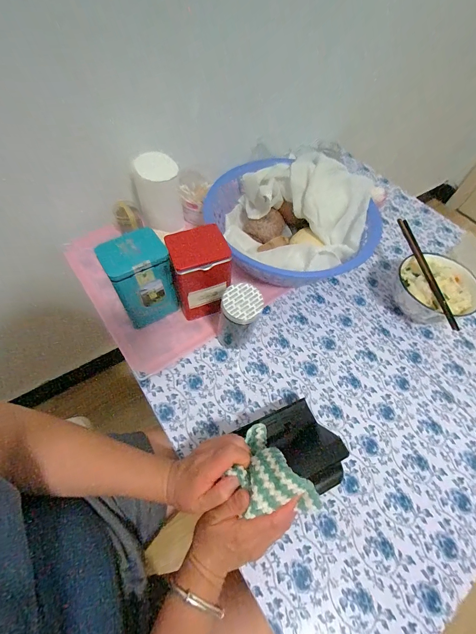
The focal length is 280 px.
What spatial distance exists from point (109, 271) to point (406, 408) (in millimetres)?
483

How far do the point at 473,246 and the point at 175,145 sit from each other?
685mm

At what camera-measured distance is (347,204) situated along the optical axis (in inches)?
20.51

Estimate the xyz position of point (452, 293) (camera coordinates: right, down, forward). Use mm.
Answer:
(366, -40, 476)

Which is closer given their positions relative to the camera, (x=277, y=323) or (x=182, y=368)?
(x=182, y=368)

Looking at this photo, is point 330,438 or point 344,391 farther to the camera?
point 344,391

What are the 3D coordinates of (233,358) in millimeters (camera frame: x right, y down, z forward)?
(-8, 69, 461)

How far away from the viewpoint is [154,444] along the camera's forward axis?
424mm

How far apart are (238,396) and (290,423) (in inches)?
3.42

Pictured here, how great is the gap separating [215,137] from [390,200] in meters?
0.46

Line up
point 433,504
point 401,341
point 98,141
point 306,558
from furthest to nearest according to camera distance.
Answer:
point 401,341 → point 98,141 → point 433,504 → point 306,558

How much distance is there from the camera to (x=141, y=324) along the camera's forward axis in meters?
0.47

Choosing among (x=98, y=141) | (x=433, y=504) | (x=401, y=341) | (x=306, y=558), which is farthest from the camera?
(x=401, y=341)

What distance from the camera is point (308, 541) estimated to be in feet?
1.13

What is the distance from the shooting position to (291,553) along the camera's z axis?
338 mm

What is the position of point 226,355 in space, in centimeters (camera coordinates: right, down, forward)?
(-1.8, 6.3, 46.4)

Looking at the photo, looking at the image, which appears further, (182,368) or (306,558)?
(182,368)

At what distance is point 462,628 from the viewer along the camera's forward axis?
29.47 inches

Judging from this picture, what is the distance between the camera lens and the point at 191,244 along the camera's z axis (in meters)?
0.40

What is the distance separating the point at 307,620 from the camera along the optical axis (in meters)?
0.31

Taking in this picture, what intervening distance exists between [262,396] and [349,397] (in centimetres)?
13.7

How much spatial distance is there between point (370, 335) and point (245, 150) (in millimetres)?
481

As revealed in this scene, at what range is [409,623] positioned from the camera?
31.3 centimetres
